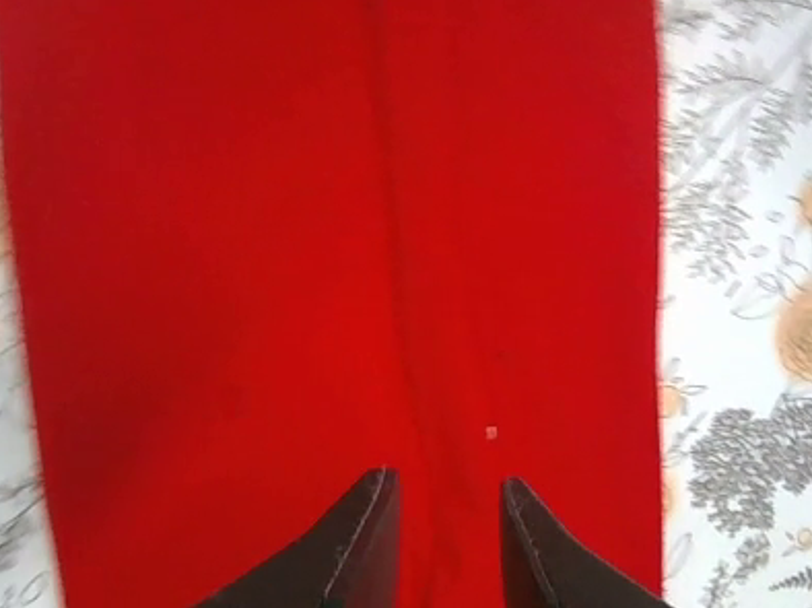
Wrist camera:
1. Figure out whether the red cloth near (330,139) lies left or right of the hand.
left
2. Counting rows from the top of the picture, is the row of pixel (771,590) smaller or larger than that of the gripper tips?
larger
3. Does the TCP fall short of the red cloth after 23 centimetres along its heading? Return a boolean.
false
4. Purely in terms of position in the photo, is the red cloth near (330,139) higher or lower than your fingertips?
higher
